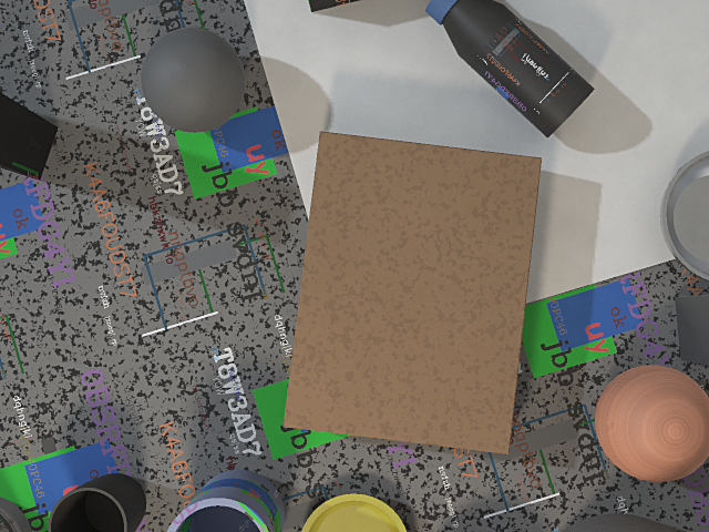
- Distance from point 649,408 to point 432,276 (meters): 0.149 m
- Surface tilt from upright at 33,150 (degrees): 0 deg
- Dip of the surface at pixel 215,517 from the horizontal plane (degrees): 0 deg
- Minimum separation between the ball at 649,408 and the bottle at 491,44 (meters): 0.156 m
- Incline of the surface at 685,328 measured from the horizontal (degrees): 90 deg
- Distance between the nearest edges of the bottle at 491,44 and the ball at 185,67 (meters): 0.124 m
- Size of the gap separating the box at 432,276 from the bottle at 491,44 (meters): 0.018 m
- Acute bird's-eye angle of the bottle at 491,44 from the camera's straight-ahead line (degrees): 48 deg
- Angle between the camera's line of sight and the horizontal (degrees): 87 deg
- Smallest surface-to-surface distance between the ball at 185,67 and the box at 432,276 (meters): 0.055 m
